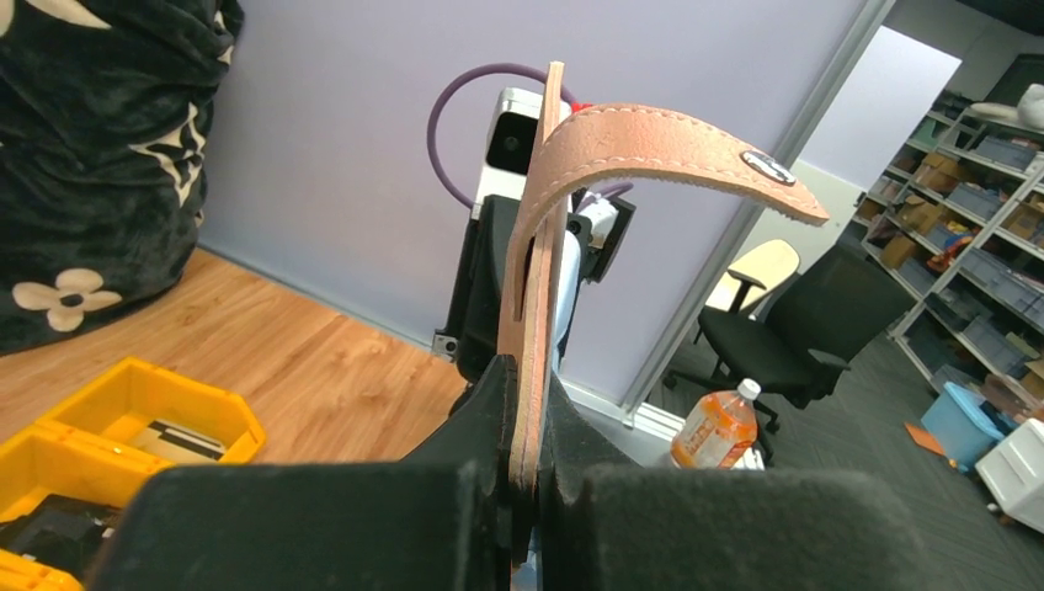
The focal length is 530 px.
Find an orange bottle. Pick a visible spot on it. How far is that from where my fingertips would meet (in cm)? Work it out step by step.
Where the fingertips would meet: at (528, 367), depth: about 14.9 cm
Orange bottle: at (715, 437), depth: about 86.1 cm
Ahead = object depth - fingertip depth = 86.1 - 14.9 = 71.2 cm
Right of the fingertips: about 30.0 cm
Down from the fingertips: about 20.3 cm
Straight-line distance = sqrt(ahead^2 + right^2 + down^2) = sqrt(71.2^2 + 30.0^2 + 20.3^2) = 79.9 cm
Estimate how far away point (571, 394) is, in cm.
100.4
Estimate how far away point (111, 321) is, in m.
0.743
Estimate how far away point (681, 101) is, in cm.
77.7
